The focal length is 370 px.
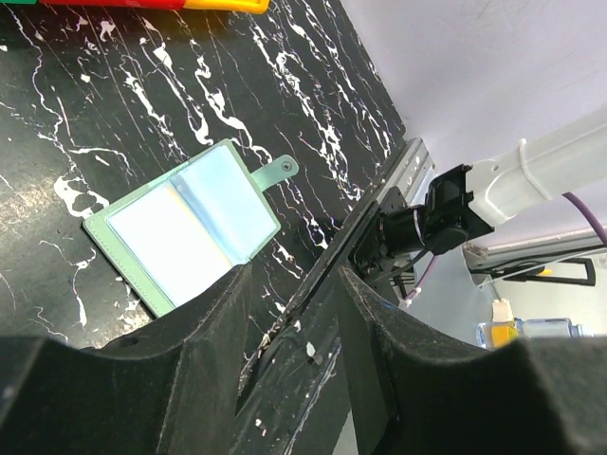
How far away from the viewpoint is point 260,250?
359 mm

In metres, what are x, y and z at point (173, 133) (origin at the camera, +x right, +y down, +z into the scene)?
(-0.107, -0.084, 0.319)

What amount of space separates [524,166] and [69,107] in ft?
1.329

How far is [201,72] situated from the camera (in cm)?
35.9

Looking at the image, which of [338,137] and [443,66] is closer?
[338,137]

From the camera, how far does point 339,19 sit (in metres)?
0.607

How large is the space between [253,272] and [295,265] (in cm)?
5.8

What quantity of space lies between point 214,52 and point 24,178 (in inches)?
9.00

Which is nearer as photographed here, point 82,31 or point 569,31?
point 82,31

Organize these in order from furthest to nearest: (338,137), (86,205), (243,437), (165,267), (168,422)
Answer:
1. (338,137)
2. (243,437)
3. (165,267)
4. (86,205)
5. (168,422)

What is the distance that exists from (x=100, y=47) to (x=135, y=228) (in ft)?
0.486

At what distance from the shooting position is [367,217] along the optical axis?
1.703ft

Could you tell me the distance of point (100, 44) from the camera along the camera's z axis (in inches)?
11.38

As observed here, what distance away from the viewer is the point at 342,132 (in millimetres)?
528

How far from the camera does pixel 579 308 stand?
243.9 centimetres

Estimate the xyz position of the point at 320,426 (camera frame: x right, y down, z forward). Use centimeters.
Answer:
(2.3, 19.2, 36.2)

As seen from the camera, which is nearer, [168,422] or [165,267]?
[168,422]

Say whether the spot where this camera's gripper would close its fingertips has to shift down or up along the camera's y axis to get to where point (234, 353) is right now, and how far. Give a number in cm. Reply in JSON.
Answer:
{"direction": "down", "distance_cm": 1.8}

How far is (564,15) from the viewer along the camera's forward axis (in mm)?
525

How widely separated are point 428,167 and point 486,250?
0.223 m

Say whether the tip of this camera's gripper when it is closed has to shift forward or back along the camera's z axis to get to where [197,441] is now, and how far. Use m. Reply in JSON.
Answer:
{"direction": "back", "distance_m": 0.074}

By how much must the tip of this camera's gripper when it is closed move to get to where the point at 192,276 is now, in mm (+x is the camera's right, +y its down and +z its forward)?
(-80, 18, 143)

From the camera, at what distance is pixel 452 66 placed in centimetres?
62.7

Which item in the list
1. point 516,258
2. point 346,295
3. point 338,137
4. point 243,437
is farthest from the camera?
point 516,258

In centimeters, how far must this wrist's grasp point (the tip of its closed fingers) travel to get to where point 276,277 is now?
22.1

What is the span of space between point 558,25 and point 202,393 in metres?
0.695

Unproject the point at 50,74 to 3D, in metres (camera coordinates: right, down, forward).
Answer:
(-0.172, -0.109, 0.256)
